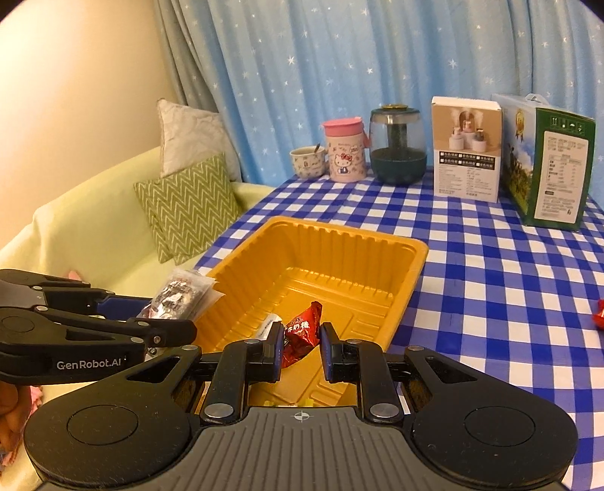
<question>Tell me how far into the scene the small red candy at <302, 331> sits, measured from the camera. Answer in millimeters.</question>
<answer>138 mm.</answer>
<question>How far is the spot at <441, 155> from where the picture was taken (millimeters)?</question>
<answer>I'd estimate 453 mm.</answer>
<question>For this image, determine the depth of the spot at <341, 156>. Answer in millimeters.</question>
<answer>That's 593 mm.</answer>
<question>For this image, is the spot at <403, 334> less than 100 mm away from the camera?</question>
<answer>no</answer>
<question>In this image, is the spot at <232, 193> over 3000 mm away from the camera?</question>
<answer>no</answer>
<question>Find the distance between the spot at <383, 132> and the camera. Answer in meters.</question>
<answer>0.529 m.</answer>
